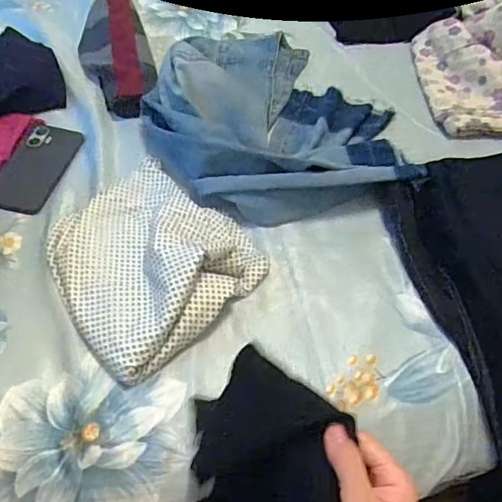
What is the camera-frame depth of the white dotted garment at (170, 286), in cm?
60.7
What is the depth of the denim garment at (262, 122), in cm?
73.9
